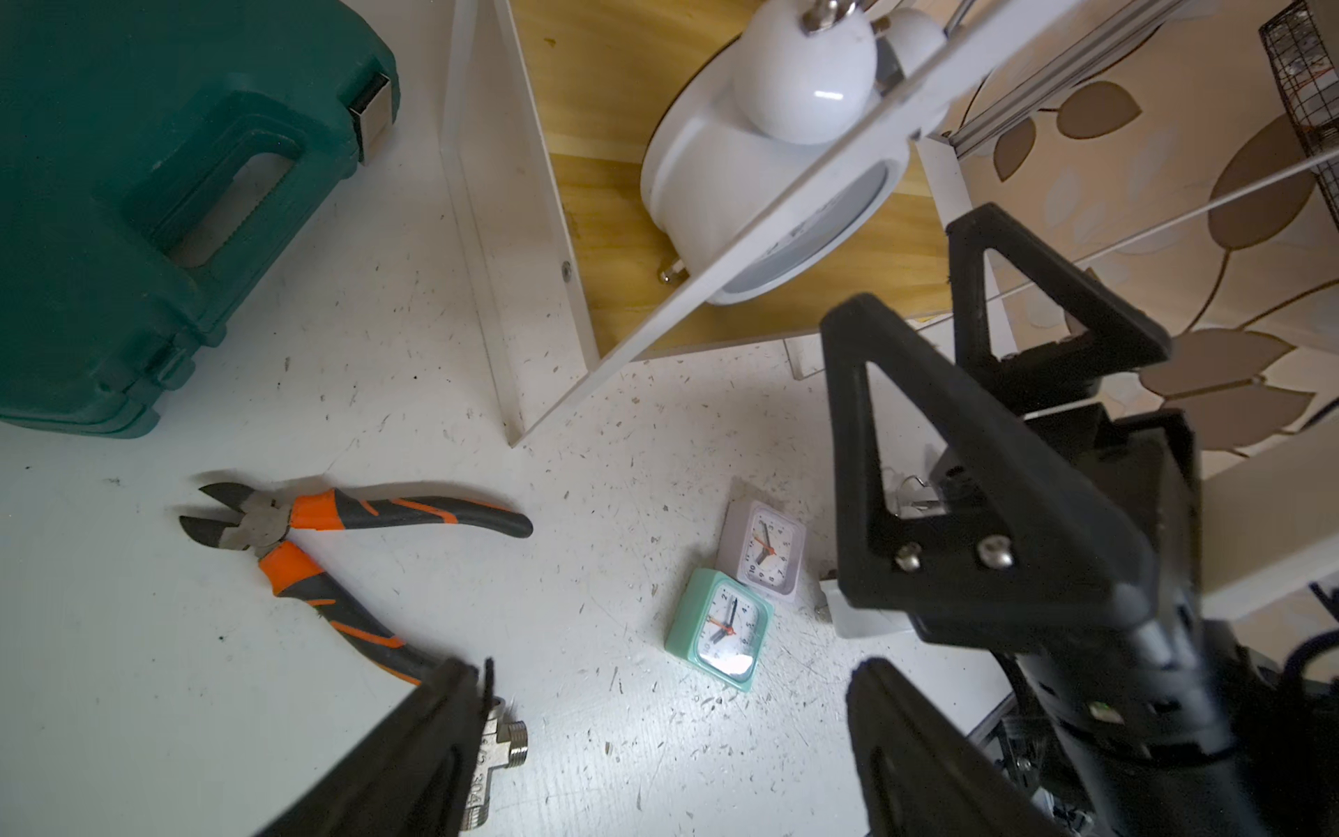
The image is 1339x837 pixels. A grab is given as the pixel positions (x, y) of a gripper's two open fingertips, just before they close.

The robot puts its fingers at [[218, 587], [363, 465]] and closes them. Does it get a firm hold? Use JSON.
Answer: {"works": true}

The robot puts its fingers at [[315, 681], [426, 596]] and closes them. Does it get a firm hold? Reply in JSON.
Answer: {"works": true}

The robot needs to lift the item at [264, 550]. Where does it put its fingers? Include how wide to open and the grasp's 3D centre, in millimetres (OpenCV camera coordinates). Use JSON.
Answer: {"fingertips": [[327, 462], [379, 566]], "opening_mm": 58, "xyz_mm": [-166, 48, 248]}

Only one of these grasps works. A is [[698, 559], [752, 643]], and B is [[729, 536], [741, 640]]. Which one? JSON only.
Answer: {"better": "A", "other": "too_narrow"}

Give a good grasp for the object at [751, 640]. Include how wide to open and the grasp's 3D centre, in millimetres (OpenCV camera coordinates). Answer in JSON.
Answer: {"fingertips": [[716, 522], [782, 605]], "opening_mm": 87, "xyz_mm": [65, 109, 368]}

